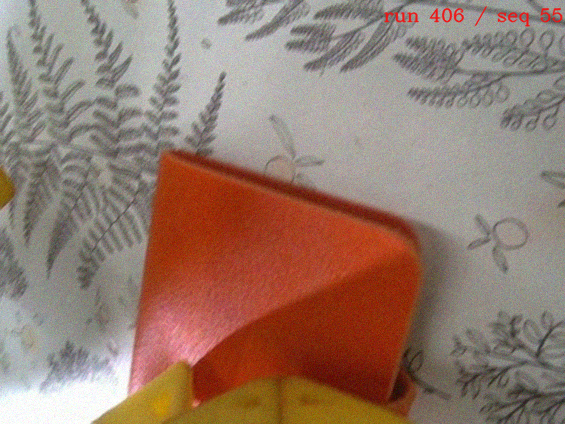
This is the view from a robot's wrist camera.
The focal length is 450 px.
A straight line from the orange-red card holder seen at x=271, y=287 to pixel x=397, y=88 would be five centimetres long.
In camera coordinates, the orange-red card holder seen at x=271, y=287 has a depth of ten centimetres.
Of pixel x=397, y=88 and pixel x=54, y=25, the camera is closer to pixel x=397, y=88.
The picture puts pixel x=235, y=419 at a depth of seven centimetres.
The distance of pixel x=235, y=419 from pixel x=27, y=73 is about sixteen centimetres.
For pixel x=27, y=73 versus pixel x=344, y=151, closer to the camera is pixel x=344, y=151.
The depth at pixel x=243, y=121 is eleven centimetres.
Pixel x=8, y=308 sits nineteen centimetres from the camera.
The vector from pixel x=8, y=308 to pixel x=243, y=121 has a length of fifteen centimetres.
